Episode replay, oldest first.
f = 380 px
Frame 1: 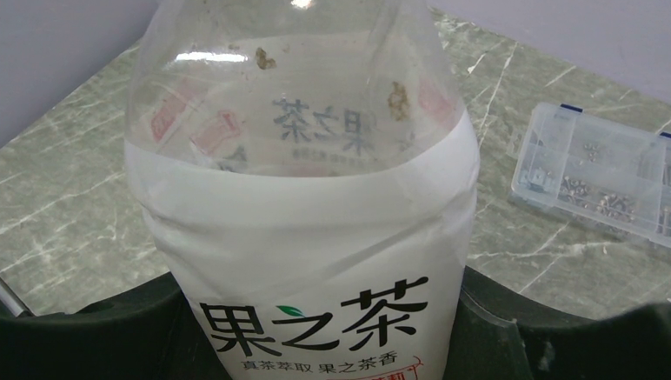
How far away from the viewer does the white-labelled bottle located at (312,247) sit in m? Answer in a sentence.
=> The distance between the lens and the white-labelled bottle located at (312,247) is 0.066 m.
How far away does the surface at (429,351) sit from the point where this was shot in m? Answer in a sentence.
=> Along the camera's viewing axis, the surface at (429,351) is 0.086 m out.
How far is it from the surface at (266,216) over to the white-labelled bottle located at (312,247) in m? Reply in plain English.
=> Straight-line distance, the surface at (266,216) to the white-labelled bottle located at (312,247): 0.010 m.
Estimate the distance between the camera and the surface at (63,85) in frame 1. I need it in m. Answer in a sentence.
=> The distance between the lens and the surface at (63,85) in frame 1 is 0.615 m.
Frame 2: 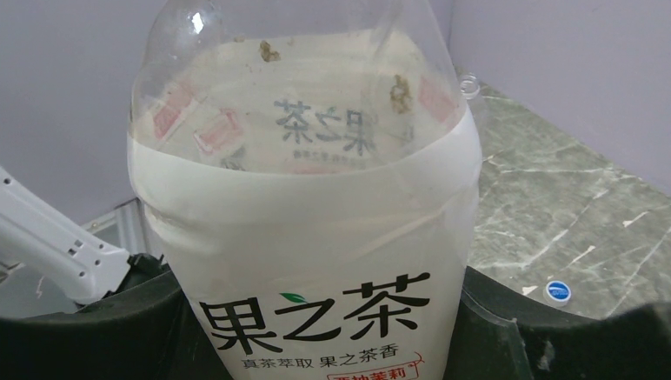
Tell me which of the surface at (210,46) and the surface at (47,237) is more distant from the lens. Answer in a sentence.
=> As for the surface at (210,46) and the surface at (47,237), the farther away is the surface at (47,237).
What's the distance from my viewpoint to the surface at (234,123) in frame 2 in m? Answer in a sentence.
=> The camera sees the surface at (234,123) in frame 2 at a depth of 0.064 m.
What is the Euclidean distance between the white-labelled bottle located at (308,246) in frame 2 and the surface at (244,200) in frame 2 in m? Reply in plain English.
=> Straight-line distance, the white-labelled bottle located at (308,246) in frame 2 to the surface at (244,200) in frame 2: 0.013 m.
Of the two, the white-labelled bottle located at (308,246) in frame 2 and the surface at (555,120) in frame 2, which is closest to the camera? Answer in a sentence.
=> Of the white-labelled bottle located at (308,246) in frame 2 and the surface at (555,120) in frame 2, the one in front from the camera's view is the white-labelled bottle located at (308,246) in frame 2.
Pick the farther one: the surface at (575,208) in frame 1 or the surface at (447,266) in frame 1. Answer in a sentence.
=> When the surface at (575,208) in frame 1 and the surface at (447,266) in frame 1 are compared by camera distance, the farther is the surface at (575,208) in frame 1.
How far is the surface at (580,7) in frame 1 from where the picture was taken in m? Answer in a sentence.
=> Along the camera's viewing axis, the surface at (580,7) in frame 1 is 0.490 m out.
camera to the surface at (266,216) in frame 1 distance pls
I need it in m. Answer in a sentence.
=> Relative to the camera, the surface at (266,216) in frame 1 sits at a depth of 0.063 m.
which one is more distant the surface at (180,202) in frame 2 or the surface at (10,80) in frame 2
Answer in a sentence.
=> Of the pair the surface at (180,202) in frame 2 and the surface at (10,80) in frame 2, the one farther out is the surface at (10,80) in frame 2.
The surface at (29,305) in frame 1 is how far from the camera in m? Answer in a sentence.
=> The estimated depth of the surface at (29,305) in frame 1 from the camera is 0.460 m.
